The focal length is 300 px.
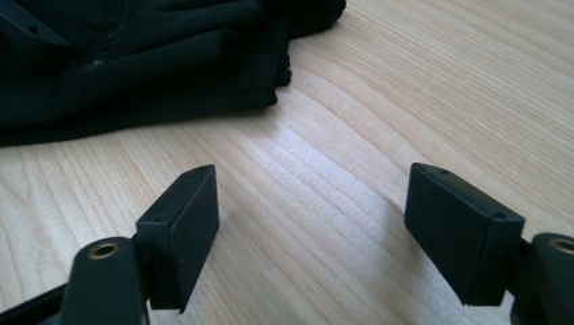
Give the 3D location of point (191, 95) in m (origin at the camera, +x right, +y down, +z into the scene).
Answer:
(-0.040, -0.028, 0.125)

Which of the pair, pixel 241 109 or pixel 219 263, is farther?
pixel 241 109

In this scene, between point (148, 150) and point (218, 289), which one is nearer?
point (218, 289)

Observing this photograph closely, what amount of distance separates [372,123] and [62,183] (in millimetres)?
127

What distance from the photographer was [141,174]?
0.376ft

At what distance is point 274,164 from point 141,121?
6.1cm

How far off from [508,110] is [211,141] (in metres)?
0.131

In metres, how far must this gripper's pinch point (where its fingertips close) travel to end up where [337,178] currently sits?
0.011

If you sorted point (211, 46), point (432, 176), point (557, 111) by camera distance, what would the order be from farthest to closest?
point (557, 111), point (211, 46), point (432, 176)

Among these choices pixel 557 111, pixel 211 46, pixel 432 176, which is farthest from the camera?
pixel 557 111

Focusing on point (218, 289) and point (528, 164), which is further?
point (528, 164)

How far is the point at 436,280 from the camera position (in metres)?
0.095

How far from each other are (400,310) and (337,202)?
0.130 ft

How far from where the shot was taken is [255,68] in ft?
0.404

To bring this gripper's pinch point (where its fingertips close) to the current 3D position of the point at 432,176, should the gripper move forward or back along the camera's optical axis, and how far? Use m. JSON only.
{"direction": "back", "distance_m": 0.034}

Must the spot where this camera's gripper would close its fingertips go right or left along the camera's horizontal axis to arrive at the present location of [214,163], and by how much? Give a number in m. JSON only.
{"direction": "left", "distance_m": 0.037}

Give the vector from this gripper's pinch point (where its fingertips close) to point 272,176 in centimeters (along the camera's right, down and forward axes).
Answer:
(-1.4, -0.1, 0.2)

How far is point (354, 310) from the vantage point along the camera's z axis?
9.1 centimetres

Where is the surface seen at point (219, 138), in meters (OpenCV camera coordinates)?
(-0.028, -0.010, 0.123)

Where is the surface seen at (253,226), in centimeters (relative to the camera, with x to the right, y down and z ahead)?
(-1.2, 2.3, 10.4)

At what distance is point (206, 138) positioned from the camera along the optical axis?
0.403 feet

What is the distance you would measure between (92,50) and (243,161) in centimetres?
8.5

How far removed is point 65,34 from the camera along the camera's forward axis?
0.424ft

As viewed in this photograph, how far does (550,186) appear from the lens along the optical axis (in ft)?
0.368

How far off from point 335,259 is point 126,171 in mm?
86

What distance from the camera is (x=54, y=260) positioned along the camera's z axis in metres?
0.098

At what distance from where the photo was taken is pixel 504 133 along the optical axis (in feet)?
0.409
